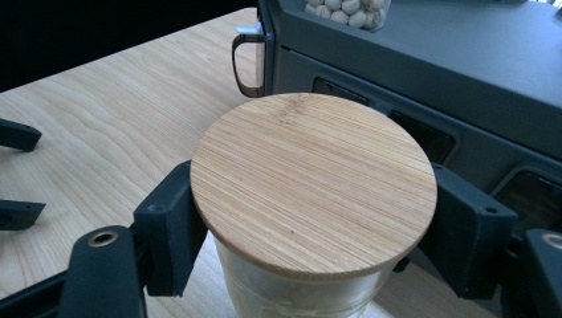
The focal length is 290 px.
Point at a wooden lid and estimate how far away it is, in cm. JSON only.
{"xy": [314, 190], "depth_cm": 6.3}
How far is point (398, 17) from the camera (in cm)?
23.3
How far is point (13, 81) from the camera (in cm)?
90.5
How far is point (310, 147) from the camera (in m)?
0.071
